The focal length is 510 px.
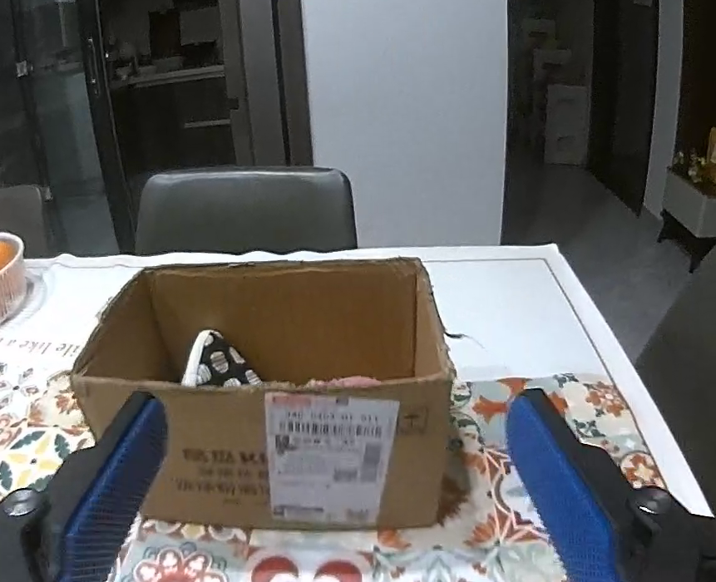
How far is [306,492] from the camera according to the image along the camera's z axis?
320 mm

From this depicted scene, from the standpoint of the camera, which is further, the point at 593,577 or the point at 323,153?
the point at 323,153

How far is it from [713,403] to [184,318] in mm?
512

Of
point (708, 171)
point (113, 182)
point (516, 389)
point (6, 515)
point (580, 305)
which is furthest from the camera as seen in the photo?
point (708, 171)

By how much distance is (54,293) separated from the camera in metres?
0.671

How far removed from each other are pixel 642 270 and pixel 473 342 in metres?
1.956

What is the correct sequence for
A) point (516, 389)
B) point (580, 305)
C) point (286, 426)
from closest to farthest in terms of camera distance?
point (286, 426) → point (516, 389) → point (580, 305)

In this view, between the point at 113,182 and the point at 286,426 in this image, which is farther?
the point at 113,182

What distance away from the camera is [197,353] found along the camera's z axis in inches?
14.94

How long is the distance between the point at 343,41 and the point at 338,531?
4.285 feet

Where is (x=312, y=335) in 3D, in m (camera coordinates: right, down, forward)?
(-0.038, 0.037, 0.425)

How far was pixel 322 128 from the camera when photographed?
1454mm

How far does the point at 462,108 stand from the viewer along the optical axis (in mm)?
1405

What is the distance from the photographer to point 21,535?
0.209ft

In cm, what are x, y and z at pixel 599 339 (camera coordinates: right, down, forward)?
(26.9, 5.7, 52.7)

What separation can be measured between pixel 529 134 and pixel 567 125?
1.016 ft

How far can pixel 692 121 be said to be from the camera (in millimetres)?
2015

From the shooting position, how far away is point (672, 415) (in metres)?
0.471

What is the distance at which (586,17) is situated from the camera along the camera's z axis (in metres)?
2.939

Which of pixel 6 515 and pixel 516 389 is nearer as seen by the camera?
pixel 6 515

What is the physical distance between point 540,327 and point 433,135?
101.8cm

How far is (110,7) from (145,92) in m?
0.799

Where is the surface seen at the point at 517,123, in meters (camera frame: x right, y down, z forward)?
(1.166, -1.193, 3.449)
